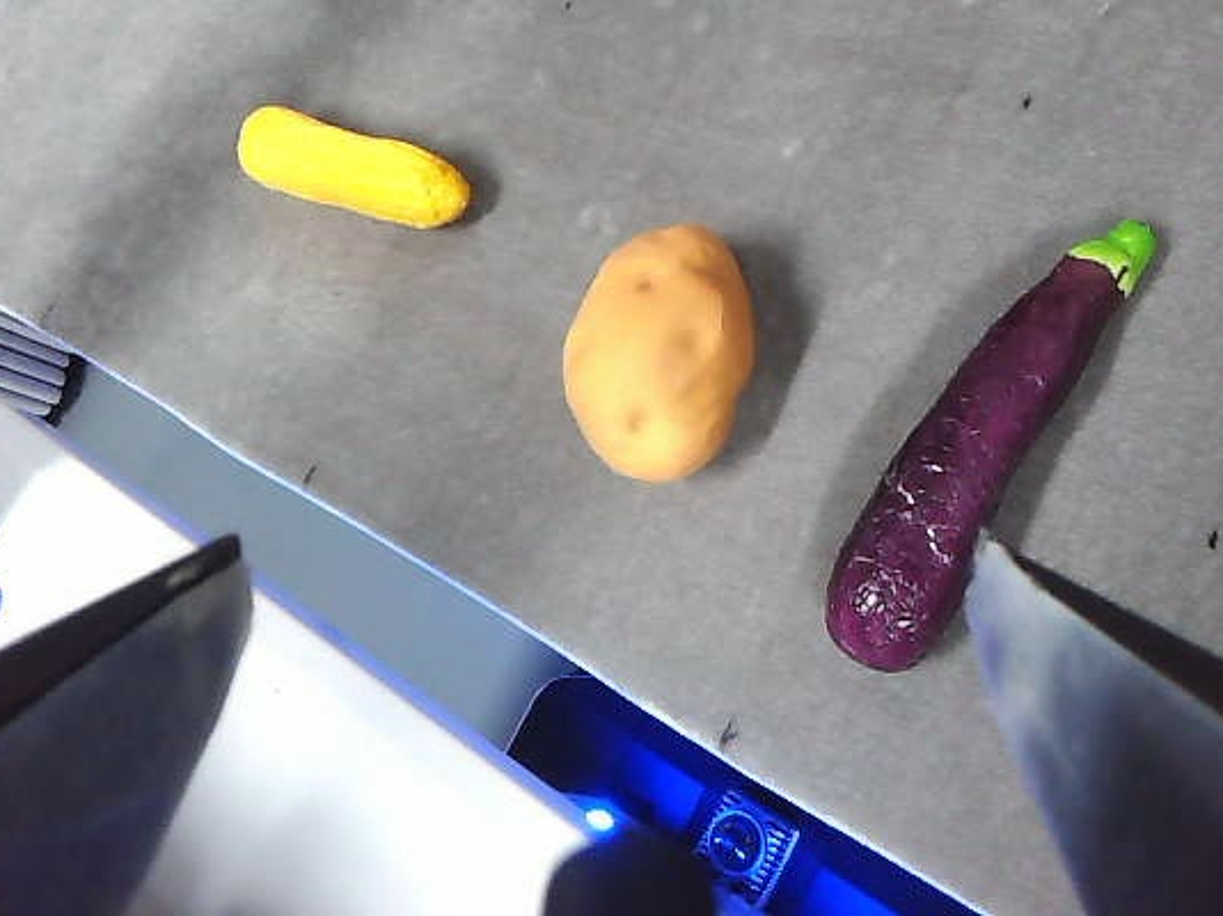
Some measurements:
Would a rightward swipe starting at the potato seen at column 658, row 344, as seen by the camera, head toward the yellow corn cob?
=> no
To stretch a string straight from the camera to one object, which needs the longer string, the purple eggplant or the yellow corn cob?
=> the yellow corn cob
Rotate the picture so its right edge becomes the top. Is the potato now below or above the yellow corn cob?
=> above
Moving the purple eggplant which way, left or right, would make it less off-centre in the picture?
=> left
If the image were rotated 180 degrees, which side would the purple eggplant be on, left or right?
=> left
If the yellow corn cob and the purple eggplant swapped places, would the yellow corn cob end up farther from the camera than it is now?
=> no
